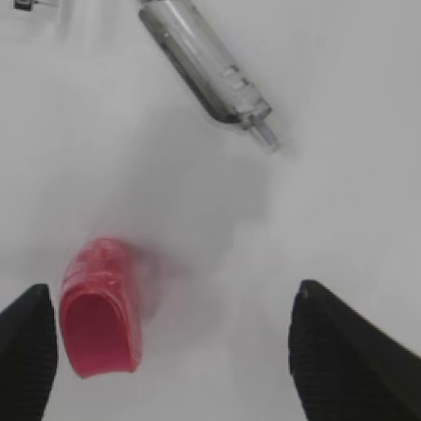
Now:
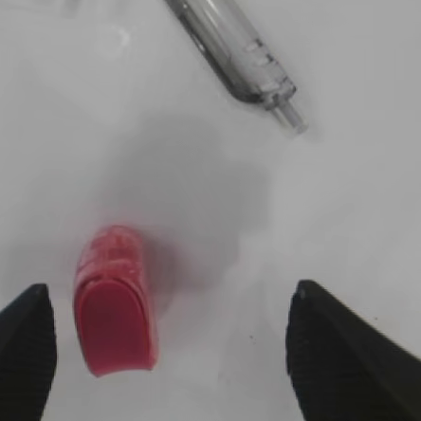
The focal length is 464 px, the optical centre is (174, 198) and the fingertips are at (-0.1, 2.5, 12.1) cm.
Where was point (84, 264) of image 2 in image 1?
[70, 275]
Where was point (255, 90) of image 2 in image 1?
[232, 111]
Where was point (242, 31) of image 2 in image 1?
[219, 58]
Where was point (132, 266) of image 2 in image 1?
[114, 277]
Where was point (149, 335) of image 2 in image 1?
[129, 340]
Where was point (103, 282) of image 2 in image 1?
[85, 293]
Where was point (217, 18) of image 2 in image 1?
[196, 46]
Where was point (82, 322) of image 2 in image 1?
[67, 330]
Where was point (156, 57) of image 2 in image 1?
[140, 81]
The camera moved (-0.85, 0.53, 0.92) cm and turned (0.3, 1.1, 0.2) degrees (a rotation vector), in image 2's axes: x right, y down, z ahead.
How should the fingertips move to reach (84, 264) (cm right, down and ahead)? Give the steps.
Match in image 1: (70, 275)
Lens distortion: small
With the camera's turn undone = (70, 275) rotated by (-0.3, -1.1, -0.2) degrees = (61, 278)
Disparity in x = 61 − 84 = -23 px
Pixels from centre = 61 − 174 = -113 px
Depth = (focal length × move right − pixels from centre × move ahead) / disparity = (464 × (-0.85) − (-113) × 0.92) / (-23) = (-394.4 − (-103.96)) / (-23) = -290.44 / (-23) = 12.6 cm
Right of the camera = (x − centre x) × depth / focal length = (84 − 174) × 12.6 / 464 = -2.4 cm
Down from the camera = (y − centre y) × depth / focal length = (264 − 198) × 12.6 / 464 = 1.8 cm
From the fingertips = (right, down, depth) − fingertips = (-2.4, 1.8, 12.6) − (-0.1, 2.5, 12.1) = (-2.3, -0.7, 0.5) cm
If I closed now, would that point be between the fingertips? maybe
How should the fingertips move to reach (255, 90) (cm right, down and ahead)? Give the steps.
Match in image 1: (232, 111)
Lens distortion: small
With the camera's turn undone = (232, 111) rotated by (-0.3, -1.1, -0.2) degrees = (223, 114)
Disparity in x = 223 − 255 = -32 px
Pixels from centre = 223 − 174 = 49 px
Depth = (focal length × move right − pixels from centre × move ahead) / disparity = (464 × (-0.85) − 49 × 0.92) / (-32) = (-394.4 − 45.08) / (-32) = -439.48 / (-32) = 13.7 cm
Right of the camera = (x − centre x) × depth / focal length = (255 − 174) × 13.7 / 464 = 2.4 cm
Down from the camera = (y − centre y) × depth / focal length = (90 − 198) × 13.7 / 464 = -3.2 cm
From the fingertips = (right, down, depth) − fingertips = (2.4, -3.2, 13.7) − (-0.1, 2.5, 12.1) = (2.5, -5.7, 1.6) cm
If I closed now, would that point be between the fingertips? no
